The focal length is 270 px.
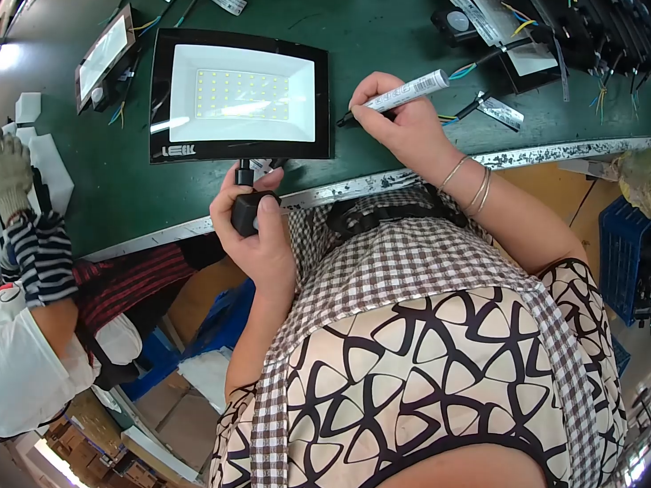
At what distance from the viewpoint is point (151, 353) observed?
127.4 centimetres

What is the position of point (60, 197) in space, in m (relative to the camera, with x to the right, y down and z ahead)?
(-0.616, -0.105, 0.402)

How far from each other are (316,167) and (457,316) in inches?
9.29

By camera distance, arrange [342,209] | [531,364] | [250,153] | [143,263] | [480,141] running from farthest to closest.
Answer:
[143,263]
[342,209]
[480,141]
[250,153]
[531,364]

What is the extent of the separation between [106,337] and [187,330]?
1.119 meters

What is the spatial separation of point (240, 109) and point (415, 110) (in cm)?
16.3

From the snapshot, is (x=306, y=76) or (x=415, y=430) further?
(x=306, y=76)

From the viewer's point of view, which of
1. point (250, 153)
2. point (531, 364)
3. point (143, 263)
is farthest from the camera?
point (143, 263)

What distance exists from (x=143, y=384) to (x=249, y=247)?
1557mm

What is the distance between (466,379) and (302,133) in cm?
26.2

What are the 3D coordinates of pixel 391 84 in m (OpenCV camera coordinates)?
(0.061, -0.139, 0.206)

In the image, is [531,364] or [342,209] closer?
[531,364]

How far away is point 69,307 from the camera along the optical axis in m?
0.275

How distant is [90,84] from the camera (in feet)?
0.886

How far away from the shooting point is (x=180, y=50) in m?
0.169

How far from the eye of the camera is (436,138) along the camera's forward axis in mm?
220

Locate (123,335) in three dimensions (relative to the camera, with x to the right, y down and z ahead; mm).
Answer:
(-402, 191, 415)

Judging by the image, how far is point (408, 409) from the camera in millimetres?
142

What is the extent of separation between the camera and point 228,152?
23.0 cm

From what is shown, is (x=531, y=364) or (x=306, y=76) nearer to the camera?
(x=531, y=364)

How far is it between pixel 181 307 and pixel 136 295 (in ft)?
3.366

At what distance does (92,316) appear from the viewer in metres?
0.360

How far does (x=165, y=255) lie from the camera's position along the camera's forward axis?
0.600m
